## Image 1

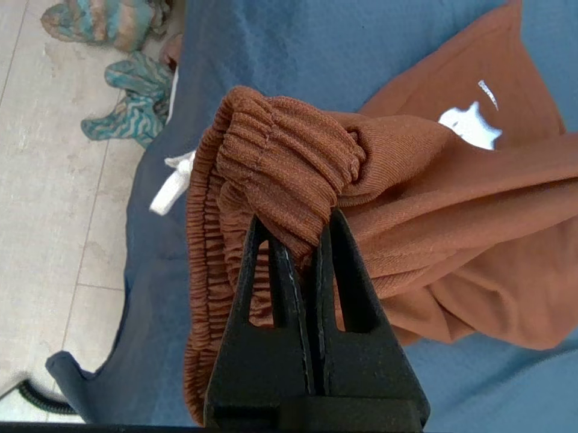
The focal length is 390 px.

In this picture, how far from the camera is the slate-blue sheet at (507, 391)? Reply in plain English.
From the lens, the slate-blue sheet at (507, 391) is about 388 millimeters away.

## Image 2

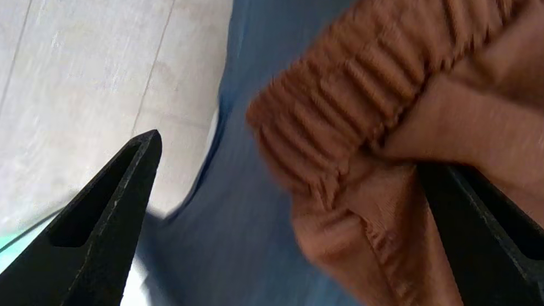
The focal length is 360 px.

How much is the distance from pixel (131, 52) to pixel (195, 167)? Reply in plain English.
A string stretched from pixel (131, 52) to pixel (195, 167) would measure 230 millimeters.

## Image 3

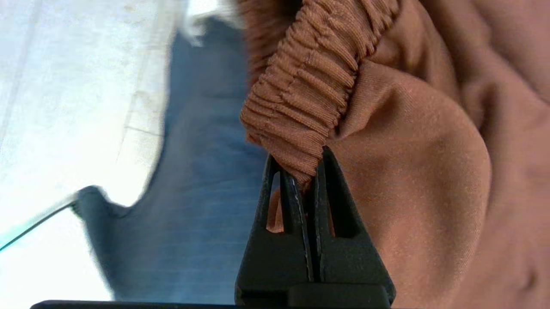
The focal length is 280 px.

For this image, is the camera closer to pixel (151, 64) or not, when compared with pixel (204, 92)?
No

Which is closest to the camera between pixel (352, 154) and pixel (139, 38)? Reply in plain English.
Between pixel (352, 154) and pixel (139, 38), the one that comes first in depth is pixel (352, 154).

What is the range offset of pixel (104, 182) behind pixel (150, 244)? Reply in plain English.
Depth-wise, pixel (104, 182) exceeds pixel (150, 244) by 432 millimeters.

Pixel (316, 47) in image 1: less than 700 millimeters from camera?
Yes

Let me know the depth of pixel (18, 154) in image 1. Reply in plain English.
The camera sees pixel (18, 154) in image 1 at a depth of 707 millimeters.

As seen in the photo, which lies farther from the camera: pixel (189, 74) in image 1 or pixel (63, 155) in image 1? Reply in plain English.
Between pixel (189, 74) in image 1 and pixel (63, 155) in image 1, the more distant from the lens is pixel (63, 155) in image 1.

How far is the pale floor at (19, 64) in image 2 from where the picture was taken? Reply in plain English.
The image puts the pale floor at (19, 64) in image 2 at a depth of 552 millimeters.

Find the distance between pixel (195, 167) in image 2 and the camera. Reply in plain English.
The estimated depth of pixel (195, 167) in image 2 from the camera is 667 millimeters.

